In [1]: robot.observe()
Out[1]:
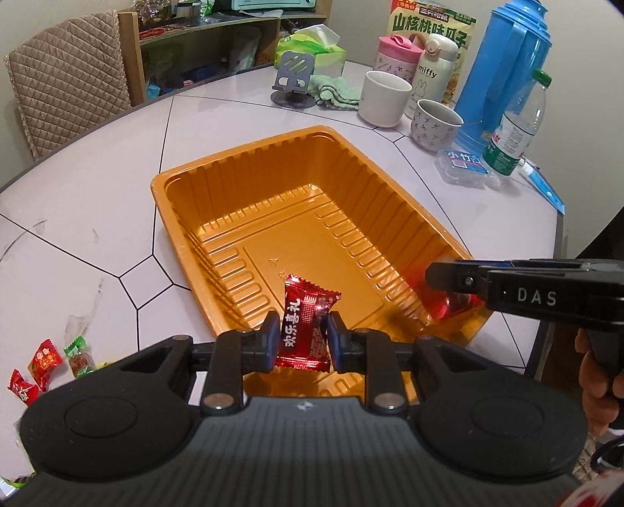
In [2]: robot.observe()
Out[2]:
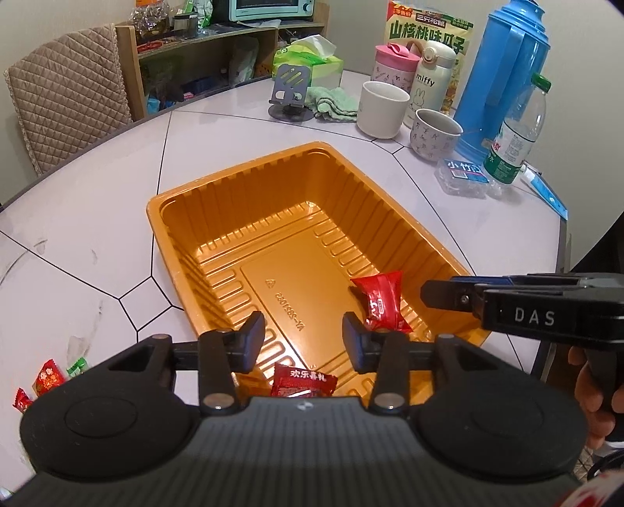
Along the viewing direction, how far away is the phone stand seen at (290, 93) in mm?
Close to 454 millimeters.

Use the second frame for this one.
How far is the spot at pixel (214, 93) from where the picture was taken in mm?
Approximately 553 millimeters.

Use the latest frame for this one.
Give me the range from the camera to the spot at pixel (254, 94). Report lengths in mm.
I'd estimate 556 millimeters.

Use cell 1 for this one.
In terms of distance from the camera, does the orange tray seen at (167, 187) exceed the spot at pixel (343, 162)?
no

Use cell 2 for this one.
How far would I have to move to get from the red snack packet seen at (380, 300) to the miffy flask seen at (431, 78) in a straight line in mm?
Close to 425 millimeters.

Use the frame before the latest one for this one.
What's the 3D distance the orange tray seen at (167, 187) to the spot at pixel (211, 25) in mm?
They're about 893 millimeters apart.

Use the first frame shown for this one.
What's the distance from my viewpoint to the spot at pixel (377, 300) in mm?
That's 273 millimeters.

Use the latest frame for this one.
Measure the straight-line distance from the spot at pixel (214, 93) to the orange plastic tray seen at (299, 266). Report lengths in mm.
They're about 478 millimeters apart.

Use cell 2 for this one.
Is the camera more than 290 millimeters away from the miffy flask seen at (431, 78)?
yes

